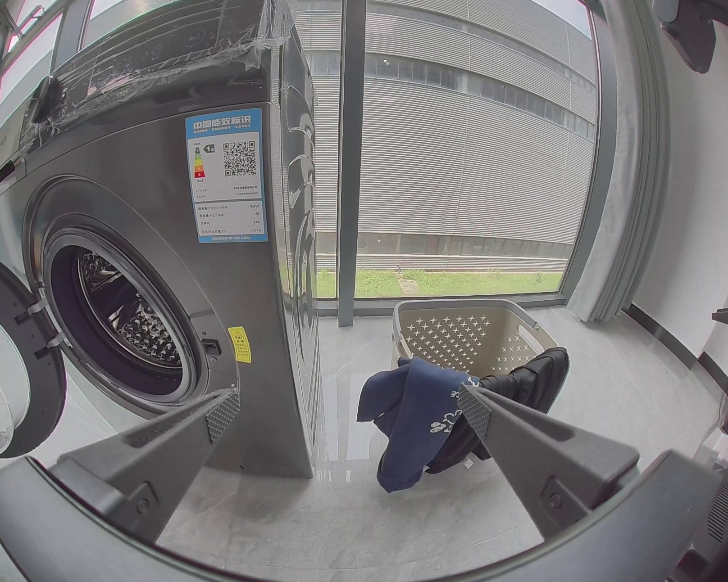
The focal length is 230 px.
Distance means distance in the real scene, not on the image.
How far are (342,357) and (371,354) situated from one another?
0.383 ft

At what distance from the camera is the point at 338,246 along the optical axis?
2.843 feet

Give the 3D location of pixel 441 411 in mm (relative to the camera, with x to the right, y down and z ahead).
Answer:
(135, 208, 374)

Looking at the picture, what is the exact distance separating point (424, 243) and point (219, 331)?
100.0cm

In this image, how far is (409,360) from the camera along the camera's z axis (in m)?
0.42

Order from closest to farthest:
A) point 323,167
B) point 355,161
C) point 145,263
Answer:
1. point 145,263
2. point 355,161
3. point 323,167

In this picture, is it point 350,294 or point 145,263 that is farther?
point 350,294

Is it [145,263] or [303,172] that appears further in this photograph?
[303,172]

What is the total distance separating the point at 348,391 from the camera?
29.83 inches

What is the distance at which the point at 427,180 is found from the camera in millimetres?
941

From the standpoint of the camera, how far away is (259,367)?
26.2 cm

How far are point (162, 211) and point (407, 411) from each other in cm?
44.9

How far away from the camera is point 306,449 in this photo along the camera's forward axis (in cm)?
39.2

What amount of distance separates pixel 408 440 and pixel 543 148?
4.610 ft

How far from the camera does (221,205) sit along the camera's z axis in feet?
0.55

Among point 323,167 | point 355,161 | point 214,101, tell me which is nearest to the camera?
point 214,101

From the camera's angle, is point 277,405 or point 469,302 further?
point 469,302

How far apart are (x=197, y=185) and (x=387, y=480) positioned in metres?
0.61

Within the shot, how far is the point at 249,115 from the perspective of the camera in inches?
5.31

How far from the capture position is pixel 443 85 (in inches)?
28.98

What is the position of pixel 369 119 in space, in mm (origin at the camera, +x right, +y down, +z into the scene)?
(32, -674, 786)

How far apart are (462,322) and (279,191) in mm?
617

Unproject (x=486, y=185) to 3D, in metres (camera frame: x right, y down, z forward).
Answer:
(0.591, -0.487, 0.983)
